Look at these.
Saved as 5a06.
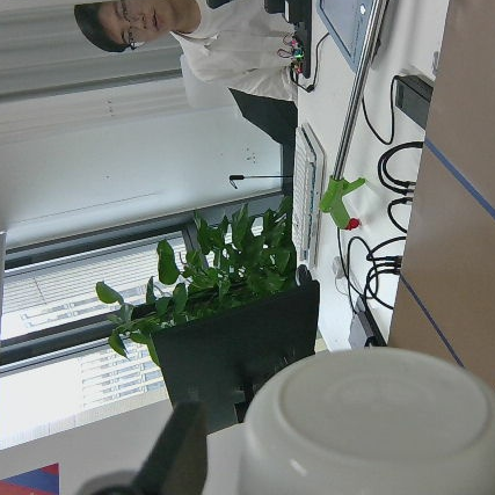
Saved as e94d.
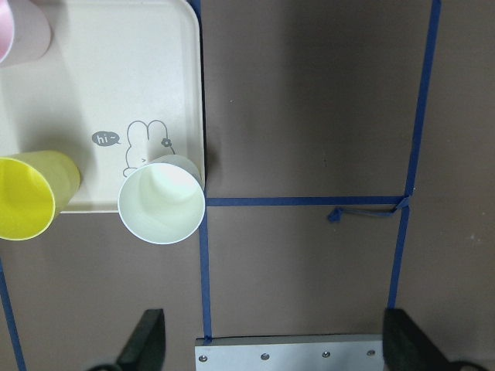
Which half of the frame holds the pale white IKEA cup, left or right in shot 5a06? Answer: right
